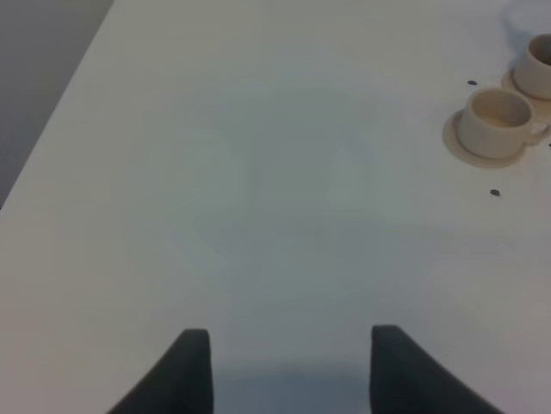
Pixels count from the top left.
left or right to line up w/ the handle?
right
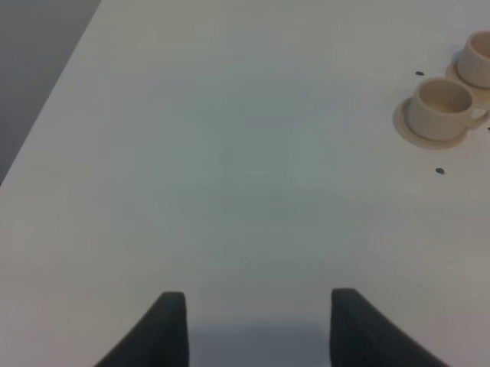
left or right to line up w/ the handle?
right
